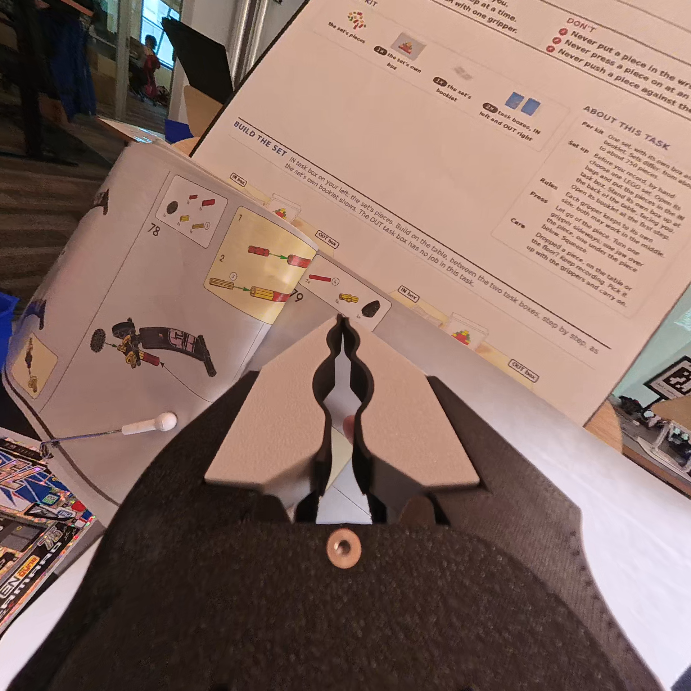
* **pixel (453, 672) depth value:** 3.8 cm.
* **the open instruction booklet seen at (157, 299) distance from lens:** 17.6 cm.
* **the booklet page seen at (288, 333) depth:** 16.7 cm.
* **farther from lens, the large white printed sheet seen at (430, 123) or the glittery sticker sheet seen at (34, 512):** The glittery sticker sheet.
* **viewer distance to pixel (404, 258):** 16.6 cm.
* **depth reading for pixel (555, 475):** 14.2 cm.
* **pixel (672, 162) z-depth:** 15.6 cm.
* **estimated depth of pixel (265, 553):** 4.9 cm.
